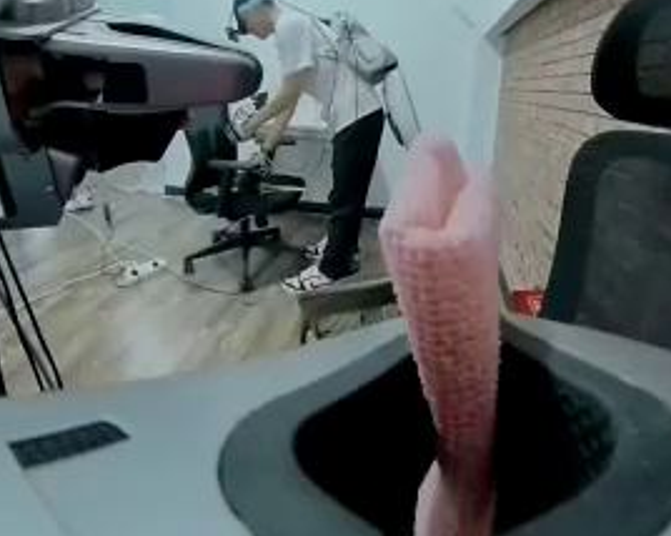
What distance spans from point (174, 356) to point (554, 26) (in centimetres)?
196.2

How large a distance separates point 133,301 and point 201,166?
0.725 metres

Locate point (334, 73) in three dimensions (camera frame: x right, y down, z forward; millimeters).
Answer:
(-45, -875, 1631)

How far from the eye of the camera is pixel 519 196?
1.651 m

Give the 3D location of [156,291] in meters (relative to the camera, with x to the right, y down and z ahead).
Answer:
(-0.897, 0.152, 2.032)

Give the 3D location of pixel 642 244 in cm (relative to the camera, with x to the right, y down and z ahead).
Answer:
(34.9, -0.2, 35.8)

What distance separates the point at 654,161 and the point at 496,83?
2324 mm

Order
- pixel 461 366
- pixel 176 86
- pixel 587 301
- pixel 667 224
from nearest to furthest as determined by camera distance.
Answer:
pixel 461 366 → pixel 176 86 → pixel 667 224 → pixel 587 301

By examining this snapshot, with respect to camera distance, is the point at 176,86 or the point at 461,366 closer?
the point at 461,366

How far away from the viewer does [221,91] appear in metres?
0.191

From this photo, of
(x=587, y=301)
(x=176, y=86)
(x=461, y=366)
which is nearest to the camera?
(x=461, y=366)

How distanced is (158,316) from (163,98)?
182.3 cm

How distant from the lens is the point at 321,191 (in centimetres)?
273.6

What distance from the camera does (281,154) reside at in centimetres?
257.9

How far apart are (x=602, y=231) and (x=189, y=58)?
19.13 inches

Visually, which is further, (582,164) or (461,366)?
(582,164)

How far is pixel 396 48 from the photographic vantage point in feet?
7.922

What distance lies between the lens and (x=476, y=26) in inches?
85.23

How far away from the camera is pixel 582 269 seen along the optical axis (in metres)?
0.446

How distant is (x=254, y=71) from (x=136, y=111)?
2.51 inches

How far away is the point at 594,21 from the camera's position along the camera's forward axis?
0.717 metres

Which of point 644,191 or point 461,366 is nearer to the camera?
point 461,366

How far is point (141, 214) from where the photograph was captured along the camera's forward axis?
3066mm
